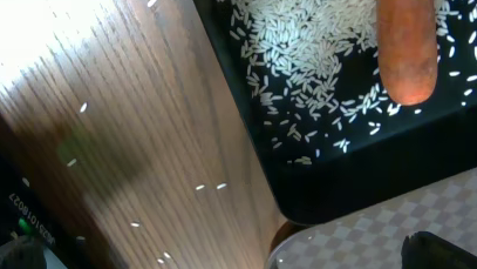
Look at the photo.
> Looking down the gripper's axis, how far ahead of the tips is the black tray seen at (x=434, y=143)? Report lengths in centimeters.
14.2 centimetres.
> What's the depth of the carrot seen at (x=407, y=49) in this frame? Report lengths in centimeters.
18.9 centimetres.
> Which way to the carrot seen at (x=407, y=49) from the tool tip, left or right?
Right.
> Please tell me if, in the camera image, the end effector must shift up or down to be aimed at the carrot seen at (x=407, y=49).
Up.
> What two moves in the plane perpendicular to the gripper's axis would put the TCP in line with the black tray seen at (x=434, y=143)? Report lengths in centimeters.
Right 13.5 centimetres, down 4.9 centimetres.
